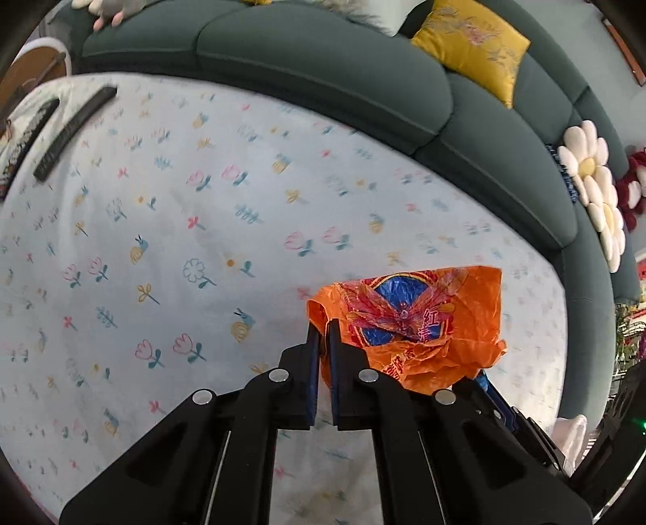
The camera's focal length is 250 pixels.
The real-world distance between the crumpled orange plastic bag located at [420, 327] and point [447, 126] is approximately 58 centimetres.
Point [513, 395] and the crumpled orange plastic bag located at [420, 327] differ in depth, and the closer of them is the crumpled orange plastic bag located at [420, 327].
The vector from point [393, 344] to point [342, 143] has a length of 19 centimetres.
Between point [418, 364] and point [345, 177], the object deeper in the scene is point [345, 177].
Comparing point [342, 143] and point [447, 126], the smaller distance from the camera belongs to point [342, 143].
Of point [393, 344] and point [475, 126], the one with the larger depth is point [475, 126].
